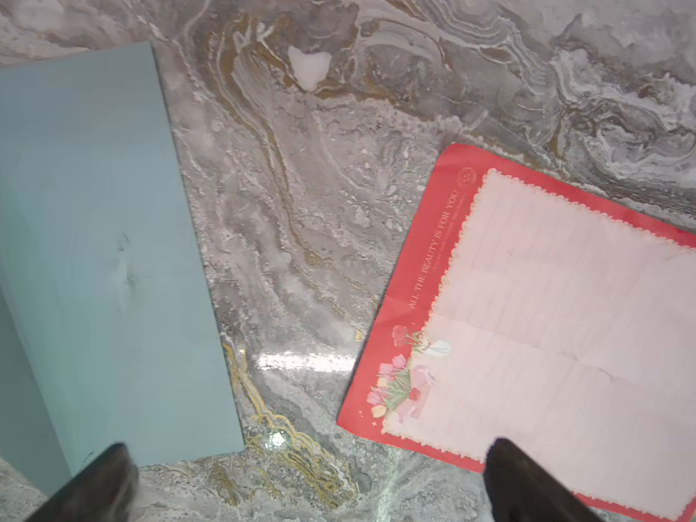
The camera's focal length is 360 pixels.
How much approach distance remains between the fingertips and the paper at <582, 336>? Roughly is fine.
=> 11 centimeters in the pointing direction.
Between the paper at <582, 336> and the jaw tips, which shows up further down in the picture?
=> In the picture, the jaw tips appear further down.
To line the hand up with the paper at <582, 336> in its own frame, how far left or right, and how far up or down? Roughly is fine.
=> The in-plane displacement from the gripper axis to the paper at <582, 336> amounts to 16 centimeters to the right and 5 centimeters down.
